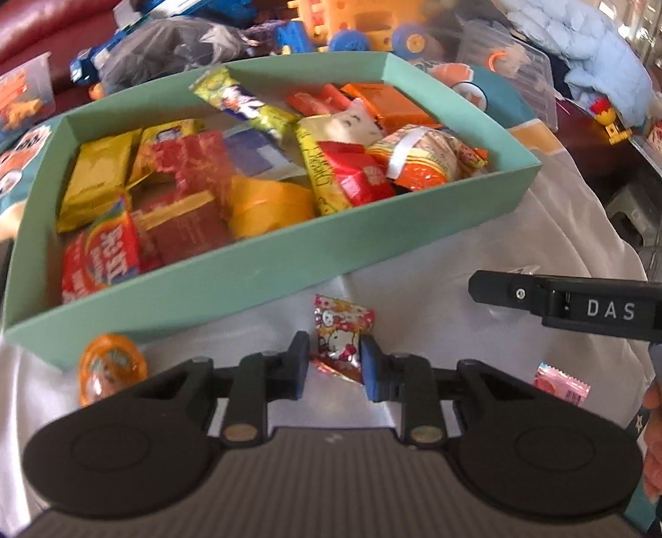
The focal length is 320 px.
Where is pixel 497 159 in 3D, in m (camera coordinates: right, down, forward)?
(0.153, -0.100, 0.252)

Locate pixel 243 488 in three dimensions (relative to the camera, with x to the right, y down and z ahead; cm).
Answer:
(-1.5, 3.8, 4.4)

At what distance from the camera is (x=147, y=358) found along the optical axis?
0.499 feet

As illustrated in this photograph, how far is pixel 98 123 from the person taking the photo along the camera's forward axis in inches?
8.93

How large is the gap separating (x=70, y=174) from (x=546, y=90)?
984 millimetres

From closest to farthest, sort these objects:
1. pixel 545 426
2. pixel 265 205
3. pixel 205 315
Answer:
pixel 545 426
pixel 205 315
pixel 265 205

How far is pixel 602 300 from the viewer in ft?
0.282

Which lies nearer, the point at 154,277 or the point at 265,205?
the point at 154,277

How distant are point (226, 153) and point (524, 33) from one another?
1.083 meters

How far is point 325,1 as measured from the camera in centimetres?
35.8

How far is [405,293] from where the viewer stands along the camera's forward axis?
195 mm

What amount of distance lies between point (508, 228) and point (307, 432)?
24.8cm

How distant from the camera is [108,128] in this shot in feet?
0.775

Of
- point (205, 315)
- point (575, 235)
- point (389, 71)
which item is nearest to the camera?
point (205, 315)

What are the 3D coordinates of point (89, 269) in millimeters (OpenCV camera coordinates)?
(-146, 1, 151)

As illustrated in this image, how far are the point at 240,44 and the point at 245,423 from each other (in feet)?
1.979

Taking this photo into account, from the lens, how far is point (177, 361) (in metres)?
0.155

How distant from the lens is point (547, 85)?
1.985 feet

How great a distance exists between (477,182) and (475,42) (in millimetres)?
803

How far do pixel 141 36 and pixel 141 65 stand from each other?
0.085m

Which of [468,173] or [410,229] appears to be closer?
[410,229]

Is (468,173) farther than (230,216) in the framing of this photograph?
Yes

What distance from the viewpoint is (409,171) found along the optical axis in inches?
7.86
